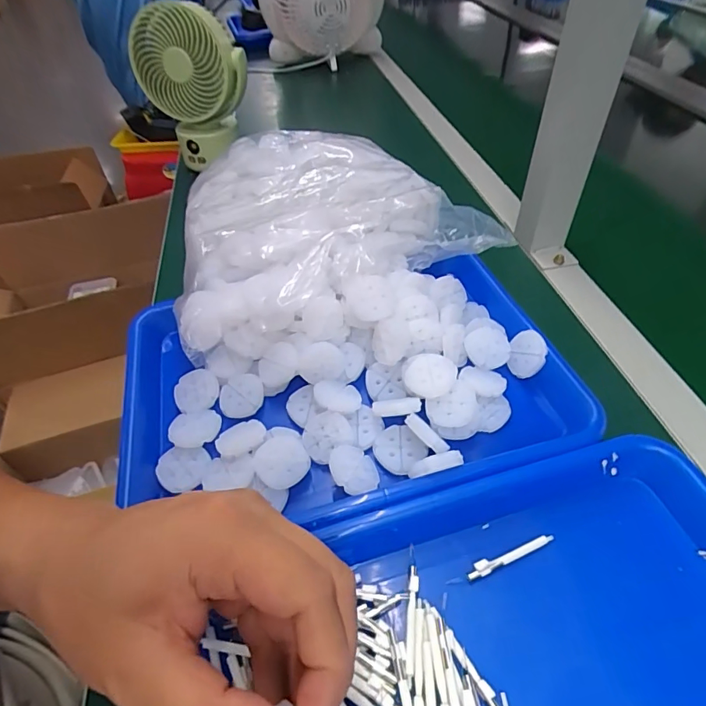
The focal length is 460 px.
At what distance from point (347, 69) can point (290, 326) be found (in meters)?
0.84

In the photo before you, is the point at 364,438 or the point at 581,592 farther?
the point at 364,438

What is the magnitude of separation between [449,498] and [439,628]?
0.07 m

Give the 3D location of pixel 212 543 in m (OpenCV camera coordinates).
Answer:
(-0.053, 0.071, 0.171)

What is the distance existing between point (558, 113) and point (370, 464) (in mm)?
353

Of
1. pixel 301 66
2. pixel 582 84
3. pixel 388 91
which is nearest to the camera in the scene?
pixel 582 84

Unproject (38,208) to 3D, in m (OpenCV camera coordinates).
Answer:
(-0.744, -0.341, 1.080)

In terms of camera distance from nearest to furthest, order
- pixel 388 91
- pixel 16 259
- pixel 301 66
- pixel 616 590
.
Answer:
pixel 616 590, pixel 388 91, pixel 301 66, pixel 16 259

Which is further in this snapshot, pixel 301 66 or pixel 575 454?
pixel 301 66

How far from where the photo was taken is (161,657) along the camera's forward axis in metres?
0.17

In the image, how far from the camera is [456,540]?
28.7cm

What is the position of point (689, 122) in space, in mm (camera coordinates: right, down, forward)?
(1299, -892, 1765)

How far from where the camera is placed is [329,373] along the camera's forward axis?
359mm

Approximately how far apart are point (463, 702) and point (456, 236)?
1.041 ft

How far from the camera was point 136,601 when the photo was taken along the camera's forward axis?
0.550 ft

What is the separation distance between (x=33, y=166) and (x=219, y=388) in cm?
111.5

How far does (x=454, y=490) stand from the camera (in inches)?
11.16

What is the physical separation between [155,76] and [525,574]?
657mm

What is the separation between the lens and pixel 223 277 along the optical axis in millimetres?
412

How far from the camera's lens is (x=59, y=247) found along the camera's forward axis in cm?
108.1

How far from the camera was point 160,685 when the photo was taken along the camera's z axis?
0.526 ft

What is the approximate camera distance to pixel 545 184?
0.46 metres

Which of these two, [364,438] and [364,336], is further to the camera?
[364,336]
